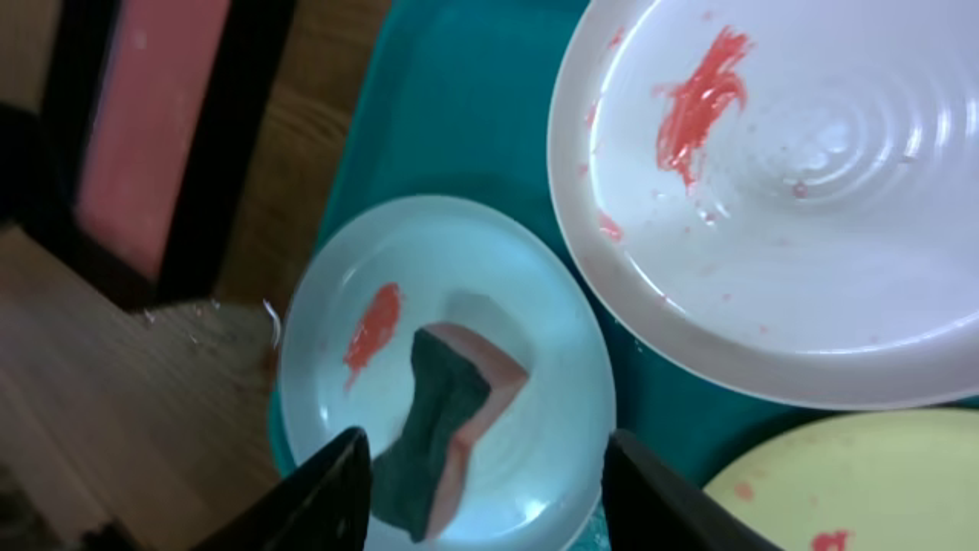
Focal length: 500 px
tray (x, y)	x=461, y=107
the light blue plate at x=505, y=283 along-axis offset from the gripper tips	0.146 m.
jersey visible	No.
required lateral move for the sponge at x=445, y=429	Left.
